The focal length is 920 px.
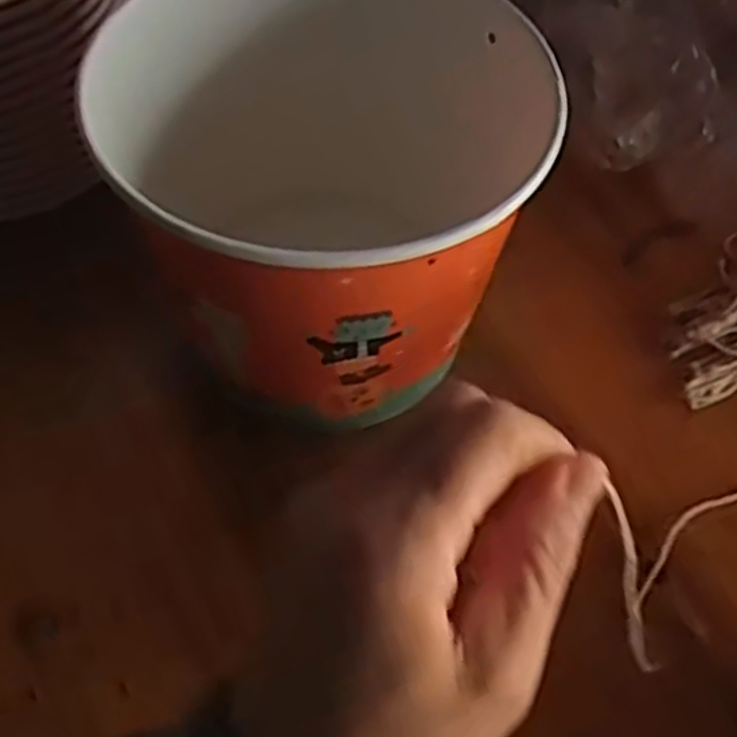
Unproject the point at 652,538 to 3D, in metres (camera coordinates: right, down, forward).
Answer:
(0.115, 0.069, 0.369)

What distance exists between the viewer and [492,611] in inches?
8.17

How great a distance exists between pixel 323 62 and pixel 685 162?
21.3cm

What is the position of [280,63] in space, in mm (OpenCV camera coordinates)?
(-34, -118, 354)

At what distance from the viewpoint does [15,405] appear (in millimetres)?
392

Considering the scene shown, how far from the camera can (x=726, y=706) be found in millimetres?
339

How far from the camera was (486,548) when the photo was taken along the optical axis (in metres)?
0.212

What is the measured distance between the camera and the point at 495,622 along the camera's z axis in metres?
0.207

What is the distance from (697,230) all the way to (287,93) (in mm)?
224

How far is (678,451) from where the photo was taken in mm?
389

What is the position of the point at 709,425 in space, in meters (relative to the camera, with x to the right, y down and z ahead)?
(0.149, 0.025, 0.398)

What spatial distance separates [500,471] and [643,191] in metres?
0.313

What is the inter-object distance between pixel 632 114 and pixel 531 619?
12.45 inches

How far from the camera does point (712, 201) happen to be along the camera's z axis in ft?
1.513

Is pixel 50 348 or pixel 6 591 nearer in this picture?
pixel 6 591

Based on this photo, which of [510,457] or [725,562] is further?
[725,562]

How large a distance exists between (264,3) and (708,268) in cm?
24.6

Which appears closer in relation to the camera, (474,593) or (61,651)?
(474,593)

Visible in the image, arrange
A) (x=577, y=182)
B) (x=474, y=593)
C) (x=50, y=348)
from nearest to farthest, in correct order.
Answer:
(x=474, y=593) → (x=50, y=348) → (x=577, y=182)

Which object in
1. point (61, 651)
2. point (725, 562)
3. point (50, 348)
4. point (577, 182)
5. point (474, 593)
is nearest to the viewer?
point (474, 593)

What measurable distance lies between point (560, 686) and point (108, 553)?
0.176 meters

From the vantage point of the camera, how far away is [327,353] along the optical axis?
1.081 feet

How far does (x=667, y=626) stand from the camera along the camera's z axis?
13.79 inches
